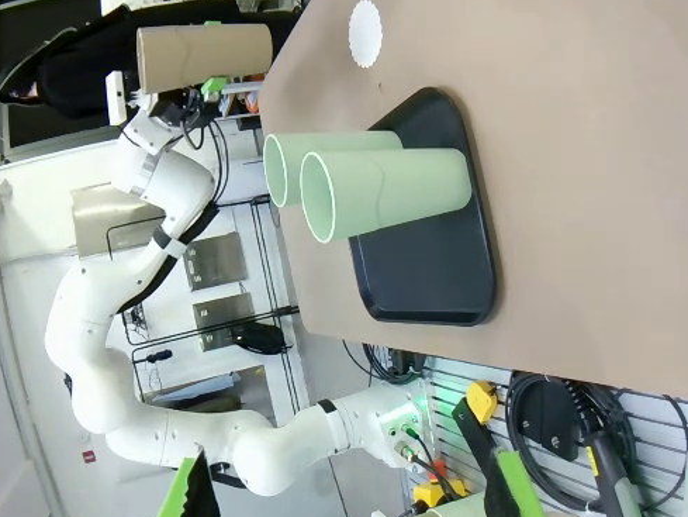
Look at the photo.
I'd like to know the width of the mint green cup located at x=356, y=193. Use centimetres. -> 7.1 centimetres
